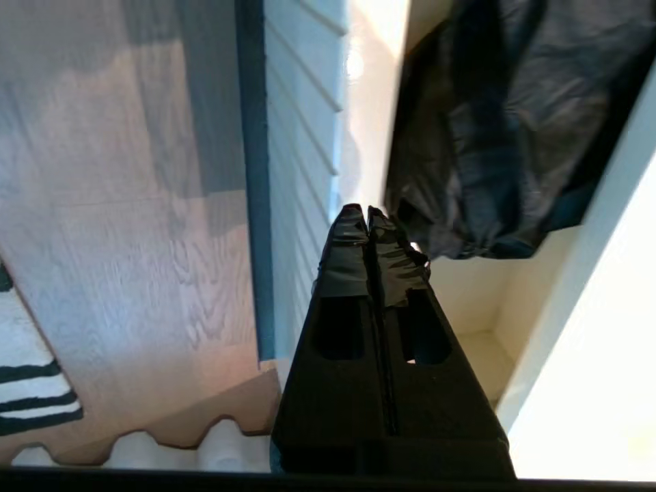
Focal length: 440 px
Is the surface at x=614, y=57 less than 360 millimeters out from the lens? Yes
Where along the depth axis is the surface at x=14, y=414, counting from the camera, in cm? ~72.3 centimeters
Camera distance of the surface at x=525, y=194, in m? ~0.206 meters
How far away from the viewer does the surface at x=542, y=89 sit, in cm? ~18.2 centimeters
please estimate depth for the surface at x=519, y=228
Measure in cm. ~22.3 centimeters
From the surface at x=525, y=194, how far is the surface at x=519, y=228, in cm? ~2.3 centimeters
